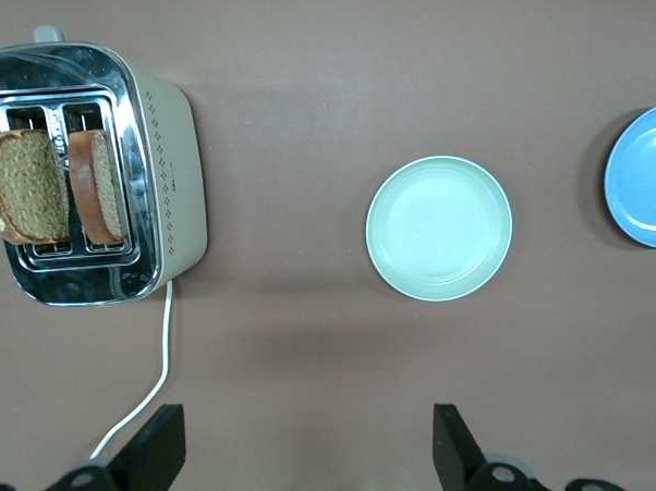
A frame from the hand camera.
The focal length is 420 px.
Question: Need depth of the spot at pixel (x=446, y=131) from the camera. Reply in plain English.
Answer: It's roughly 22.5 inches from the lens.

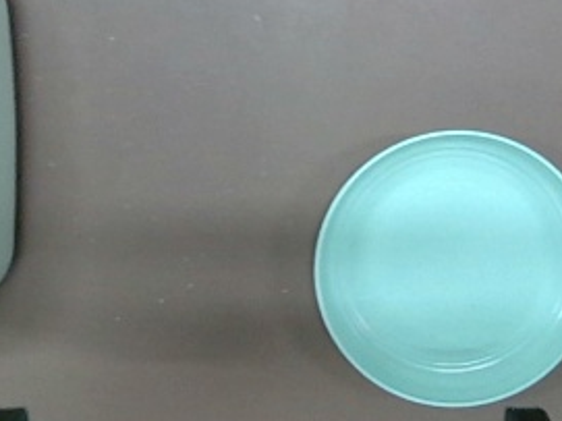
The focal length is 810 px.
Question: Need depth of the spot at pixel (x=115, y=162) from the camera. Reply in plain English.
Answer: It's roughly 23.4 inches from the lens.

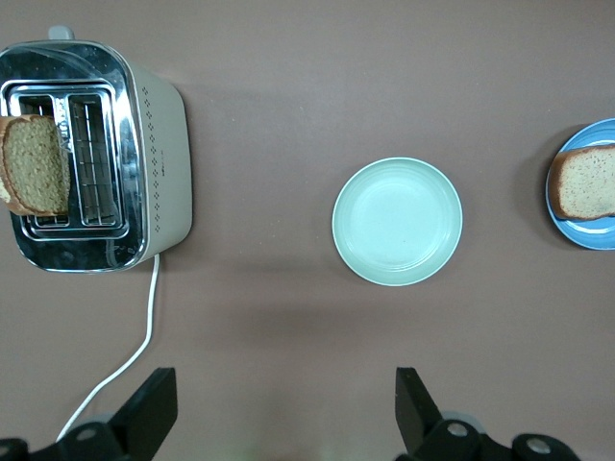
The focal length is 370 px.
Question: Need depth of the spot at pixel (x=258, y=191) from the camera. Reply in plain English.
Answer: It's roughly 23.1 inches from the lens.

